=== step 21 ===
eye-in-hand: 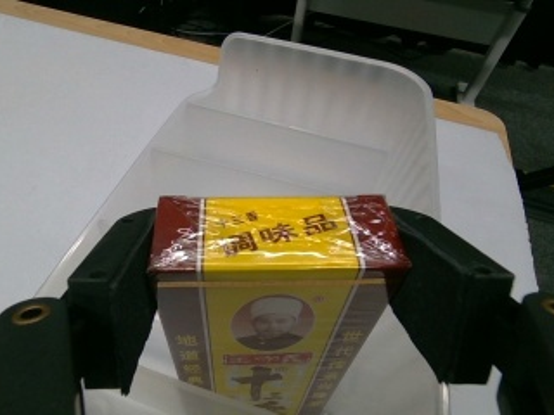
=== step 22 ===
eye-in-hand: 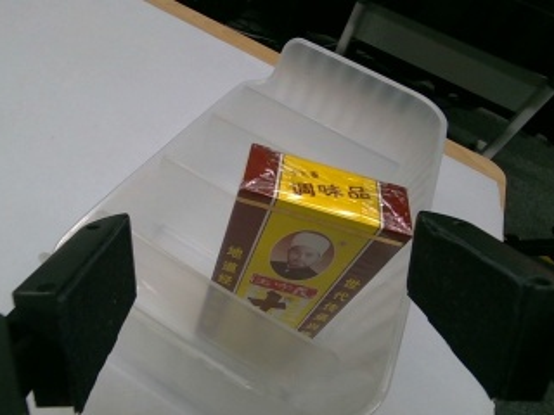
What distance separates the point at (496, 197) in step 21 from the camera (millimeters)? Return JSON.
{"value_mm": 307}

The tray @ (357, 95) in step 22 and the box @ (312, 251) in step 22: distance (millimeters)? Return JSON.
{"value_mm": 185}

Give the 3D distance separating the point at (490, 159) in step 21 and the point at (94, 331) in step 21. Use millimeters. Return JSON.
{"value_mm": 355}

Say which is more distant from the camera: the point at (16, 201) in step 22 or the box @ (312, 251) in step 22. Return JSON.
{"value": "point at (16, 201) in step 22"}

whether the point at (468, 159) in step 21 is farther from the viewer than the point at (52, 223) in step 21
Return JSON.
{"value": true}

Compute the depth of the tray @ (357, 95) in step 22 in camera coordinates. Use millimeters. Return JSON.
{"value_mm": 289}

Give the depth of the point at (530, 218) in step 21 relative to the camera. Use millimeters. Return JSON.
{"value_mm": 1291}

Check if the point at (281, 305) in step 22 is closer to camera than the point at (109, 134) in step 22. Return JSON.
{"value": true}

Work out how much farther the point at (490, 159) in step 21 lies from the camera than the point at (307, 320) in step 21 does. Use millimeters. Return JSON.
{"value_mm": 247}

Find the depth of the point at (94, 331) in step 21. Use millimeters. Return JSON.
{"value_mm": 62}

